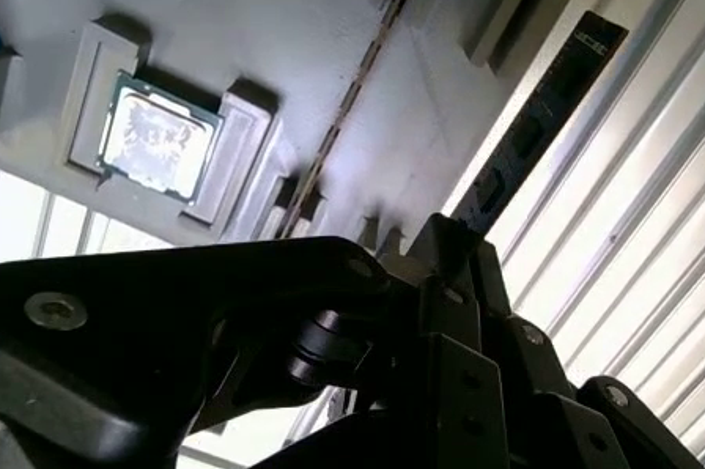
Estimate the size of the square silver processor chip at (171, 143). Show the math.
True size ≈ 3.5 cm
Edge pixels: (109, 121), (208, 157)
Apparent size = √((208 − 109)² + (157 − 121)²) = 105 px
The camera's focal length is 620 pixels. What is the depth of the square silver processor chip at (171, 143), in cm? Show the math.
Distance = focal length × true size ÷ apparent size = 620 × 3.5 ÷ 105 = 20.7 cm
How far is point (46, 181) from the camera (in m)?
0.237
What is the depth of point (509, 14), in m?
0.191
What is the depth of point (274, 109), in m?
0.225
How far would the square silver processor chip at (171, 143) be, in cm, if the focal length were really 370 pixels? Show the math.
Distance = focal length × true size ÷ apparent size = 370 × 3.5 ÷ 105 = 12.3 cm
